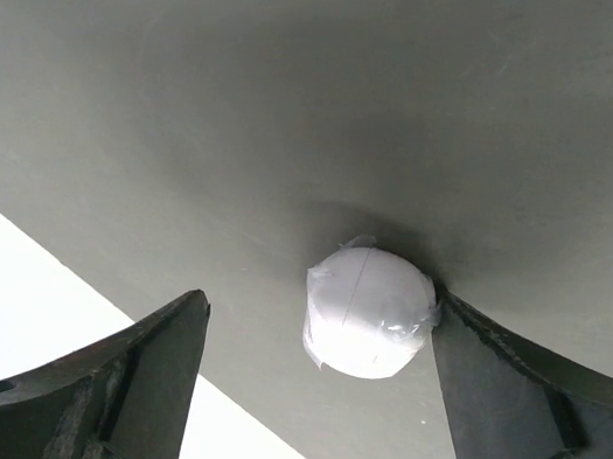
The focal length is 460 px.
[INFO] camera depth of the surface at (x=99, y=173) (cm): 18
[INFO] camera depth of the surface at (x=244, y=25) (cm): 10
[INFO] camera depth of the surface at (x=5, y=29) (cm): 14
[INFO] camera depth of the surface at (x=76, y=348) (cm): 36
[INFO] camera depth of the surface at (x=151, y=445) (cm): 10
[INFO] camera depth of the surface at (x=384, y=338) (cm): 13
